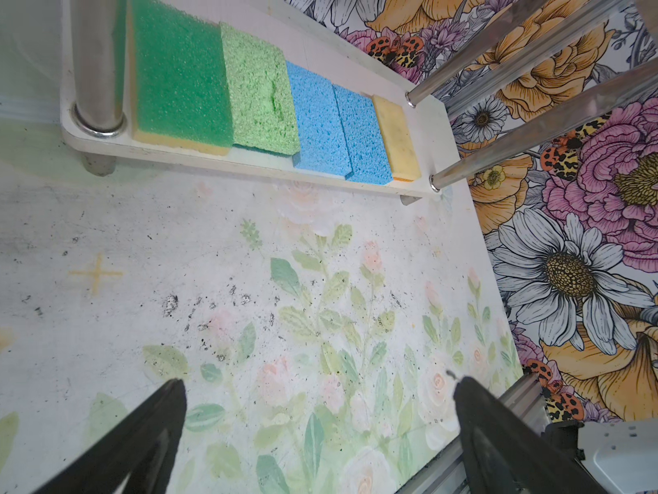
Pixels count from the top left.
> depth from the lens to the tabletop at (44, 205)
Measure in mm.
208 millimeters
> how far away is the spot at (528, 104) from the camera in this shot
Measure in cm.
73.0 centimeters
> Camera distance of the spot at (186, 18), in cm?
23.0 centimeters
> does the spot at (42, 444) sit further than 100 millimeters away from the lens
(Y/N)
Y
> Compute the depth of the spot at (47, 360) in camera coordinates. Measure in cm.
19.1 centimeters
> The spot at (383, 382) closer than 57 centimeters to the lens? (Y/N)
Y
